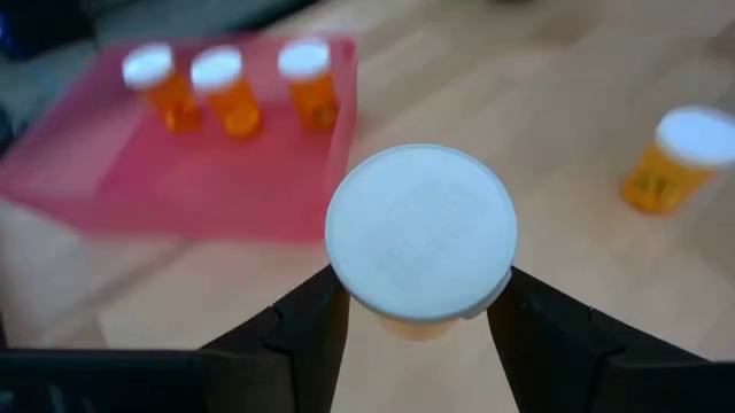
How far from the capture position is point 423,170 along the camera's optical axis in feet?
0.280

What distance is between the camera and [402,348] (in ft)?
0.774

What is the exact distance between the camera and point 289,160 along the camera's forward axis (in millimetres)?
337

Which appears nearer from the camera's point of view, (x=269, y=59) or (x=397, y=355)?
(x=397, y=355)

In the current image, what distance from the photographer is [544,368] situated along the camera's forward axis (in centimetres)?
7.0

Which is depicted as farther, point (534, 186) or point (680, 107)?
point (680, 107)

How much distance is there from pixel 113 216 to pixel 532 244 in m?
0.315

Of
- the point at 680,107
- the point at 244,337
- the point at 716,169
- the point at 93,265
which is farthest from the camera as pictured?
the point at 680,107

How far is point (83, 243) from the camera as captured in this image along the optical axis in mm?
307

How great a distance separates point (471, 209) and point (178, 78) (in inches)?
13.77

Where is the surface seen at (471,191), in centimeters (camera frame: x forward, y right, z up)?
(8.2, 2.2, 0.4)

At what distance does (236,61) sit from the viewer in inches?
12.20

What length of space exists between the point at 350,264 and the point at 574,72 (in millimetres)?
389

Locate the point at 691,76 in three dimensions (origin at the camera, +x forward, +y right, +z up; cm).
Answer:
(35.0, 30.5, 12.8)

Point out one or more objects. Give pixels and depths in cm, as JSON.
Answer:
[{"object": "white cap", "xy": [422, 234], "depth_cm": 7.9}]

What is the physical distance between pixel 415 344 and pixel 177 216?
0.635 feet

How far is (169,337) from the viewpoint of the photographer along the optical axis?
0.832 ft

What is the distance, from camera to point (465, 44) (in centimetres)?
41.4
